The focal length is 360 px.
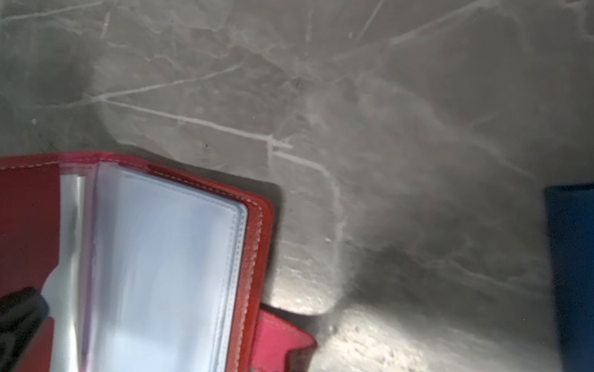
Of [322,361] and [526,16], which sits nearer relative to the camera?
[526,16]

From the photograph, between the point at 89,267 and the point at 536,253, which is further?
the point at 89,267

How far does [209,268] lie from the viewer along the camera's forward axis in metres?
0.136

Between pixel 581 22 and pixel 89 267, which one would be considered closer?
pixel 581 22

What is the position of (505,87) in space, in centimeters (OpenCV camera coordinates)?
(5.9, -2.6, 10.7)

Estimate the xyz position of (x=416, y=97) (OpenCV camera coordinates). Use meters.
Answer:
(0.036, -0.025, 0.114)

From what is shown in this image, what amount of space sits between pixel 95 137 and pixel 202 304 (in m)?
0.084

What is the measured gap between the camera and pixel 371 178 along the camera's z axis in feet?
0.397

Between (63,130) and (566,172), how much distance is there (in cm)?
19.2

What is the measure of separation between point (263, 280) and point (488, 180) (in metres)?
0.082

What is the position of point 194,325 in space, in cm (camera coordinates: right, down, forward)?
(-4.0, 5.1, 14.0)

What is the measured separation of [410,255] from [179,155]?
93 millimetres

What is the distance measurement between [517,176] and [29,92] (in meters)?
0.203

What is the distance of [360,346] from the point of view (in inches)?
5.06

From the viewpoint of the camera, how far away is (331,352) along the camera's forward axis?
0.132 meters

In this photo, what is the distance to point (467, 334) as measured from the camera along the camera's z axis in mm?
118

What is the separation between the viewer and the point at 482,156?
4.35 inches

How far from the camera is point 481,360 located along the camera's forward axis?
117mm

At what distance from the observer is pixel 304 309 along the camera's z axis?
0.438 ft

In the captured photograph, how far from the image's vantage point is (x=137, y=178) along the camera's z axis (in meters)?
0.142

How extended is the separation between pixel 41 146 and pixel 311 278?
0.464 feet
